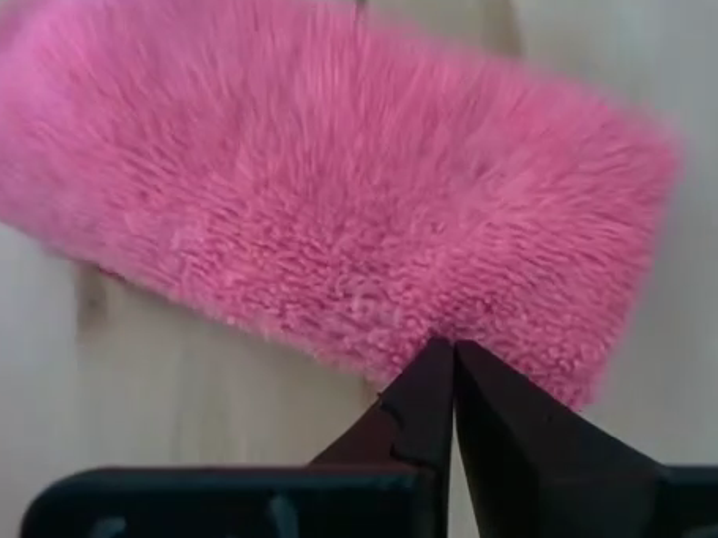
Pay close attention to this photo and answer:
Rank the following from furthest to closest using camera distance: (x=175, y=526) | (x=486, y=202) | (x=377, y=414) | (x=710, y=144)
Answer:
(x=710, y=144) → (x=486, y=202) → (x=377, y=414) → (x=175, y=526)

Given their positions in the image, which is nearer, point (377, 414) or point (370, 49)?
point (377, 414)

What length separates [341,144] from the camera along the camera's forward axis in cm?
12.9

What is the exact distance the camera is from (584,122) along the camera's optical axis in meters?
0.126

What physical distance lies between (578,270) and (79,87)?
131 millimetres

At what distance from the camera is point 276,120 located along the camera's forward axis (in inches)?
5.18

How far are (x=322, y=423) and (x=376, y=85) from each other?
0.088m

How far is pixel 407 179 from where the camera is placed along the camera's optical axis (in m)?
0.125

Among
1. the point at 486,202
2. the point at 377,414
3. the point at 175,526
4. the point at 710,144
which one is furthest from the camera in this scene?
the point at 710,144

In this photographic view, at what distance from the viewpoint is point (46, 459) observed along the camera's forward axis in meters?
0.134

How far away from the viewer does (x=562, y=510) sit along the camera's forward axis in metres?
0.049

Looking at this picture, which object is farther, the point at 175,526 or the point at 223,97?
the point at 223,97

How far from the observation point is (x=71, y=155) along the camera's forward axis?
0.131m

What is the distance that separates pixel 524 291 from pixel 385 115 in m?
0.056

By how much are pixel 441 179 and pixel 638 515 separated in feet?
0.321

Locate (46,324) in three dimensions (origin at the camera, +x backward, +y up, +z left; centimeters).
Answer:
(-14.2, -1.5, 8.2)

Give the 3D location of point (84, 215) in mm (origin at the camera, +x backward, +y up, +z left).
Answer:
(-128, 13, 65)

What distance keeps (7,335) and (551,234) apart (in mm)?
142

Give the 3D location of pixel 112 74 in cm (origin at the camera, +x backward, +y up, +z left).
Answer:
(-13.5, 4.9, 6.2)

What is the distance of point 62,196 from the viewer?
0.425 feet

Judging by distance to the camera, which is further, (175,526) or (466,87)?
(466,87)

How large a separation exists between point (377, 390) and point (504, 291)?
0.042 metres

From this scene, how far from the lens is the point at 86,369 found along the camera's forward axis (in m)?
0.139
